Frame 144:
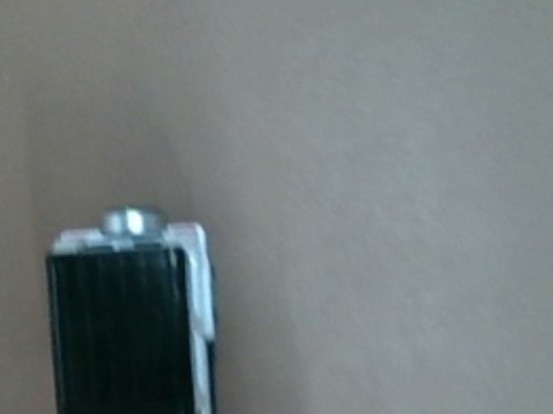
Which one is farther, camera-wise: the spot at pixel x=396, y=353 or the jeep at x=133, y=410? the spot at pixel x=396, y=353
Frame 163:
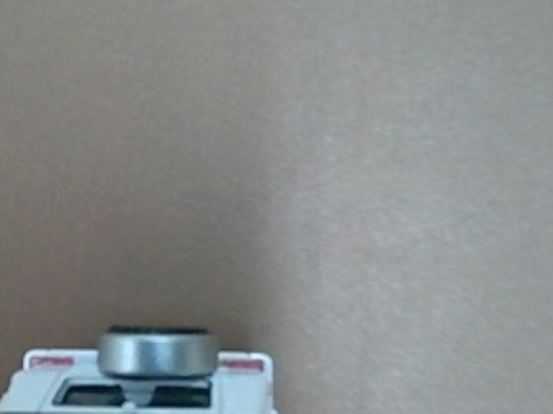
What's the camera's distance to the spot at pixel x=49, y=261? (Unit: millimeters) approx. 170 mm
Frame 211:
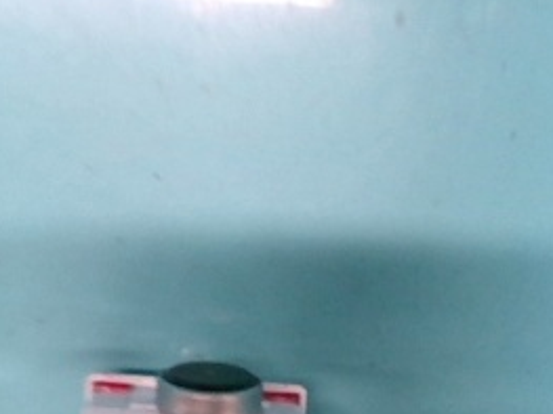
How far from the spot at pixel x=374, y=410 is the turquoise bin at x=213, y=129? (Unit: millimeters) approx. 78 mm
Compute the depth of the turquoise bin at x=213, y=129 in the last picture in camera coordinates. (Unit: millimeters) approx. 189 mm
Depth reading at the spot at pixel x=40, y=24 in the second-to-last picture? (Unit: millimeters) approx. 174 mm
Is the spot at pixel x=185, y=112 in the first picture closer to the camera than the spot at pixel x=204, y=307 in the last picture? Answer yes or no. no
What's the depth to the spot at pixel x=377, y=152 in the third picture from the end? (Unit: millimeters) approx. 290 mm
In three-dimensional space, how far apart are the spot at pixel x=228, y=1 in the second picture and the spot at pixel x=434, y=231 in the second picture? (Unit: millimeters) approx. 65 mm
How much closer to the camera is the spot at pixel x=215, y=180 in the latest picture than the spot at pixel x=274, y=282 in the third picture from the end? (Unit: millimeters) 97 mm
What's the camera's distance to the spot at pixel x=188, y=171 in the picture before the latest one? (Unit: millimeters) approx. 174 mm
